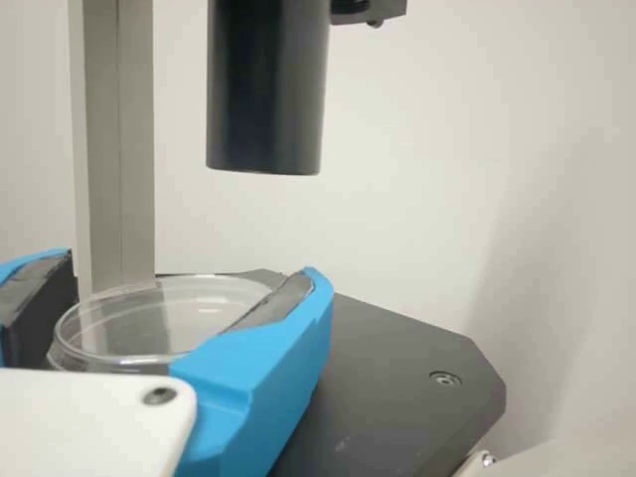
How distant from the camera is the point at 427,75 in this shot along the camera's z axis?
0.522 meters

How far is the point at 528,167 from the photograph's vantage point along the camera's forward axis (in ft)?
1.722

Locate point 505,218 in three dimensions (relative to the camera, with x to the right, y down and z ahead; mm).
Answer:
(233, -24, 543)

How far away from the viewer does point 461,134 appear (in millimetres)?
531

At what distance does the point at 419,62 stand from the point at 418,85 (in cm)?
2.7

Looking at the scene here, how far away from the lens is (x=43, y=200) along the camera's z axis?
0.858m

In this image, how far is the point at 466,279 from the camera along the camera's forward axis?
56.3cm

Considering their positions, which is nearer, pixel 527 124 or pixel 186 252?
pixel 527 124

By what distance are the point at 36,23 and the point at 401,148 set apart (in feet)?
2.272

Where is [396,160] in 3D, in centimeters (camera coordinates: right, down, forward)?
(9.9, -9.9, 55.2)

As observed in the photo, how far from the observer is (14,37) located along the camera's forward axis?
76.7cm

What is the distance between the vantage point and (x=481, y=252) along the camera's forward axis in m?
0.555

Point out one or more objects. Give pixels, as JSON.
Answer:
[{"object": "stage", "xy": [397, 382]}, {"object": "dish", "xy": [160, 318]}, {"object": "condenser", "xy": [266, 89]}]

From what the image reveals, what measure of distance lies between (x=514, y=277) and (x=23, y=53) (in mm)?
891

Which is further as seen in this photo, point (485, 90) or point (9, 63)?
point (9, 63)

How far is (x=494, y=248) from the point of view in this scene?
0.552 meters

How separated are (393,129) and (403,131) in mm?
14
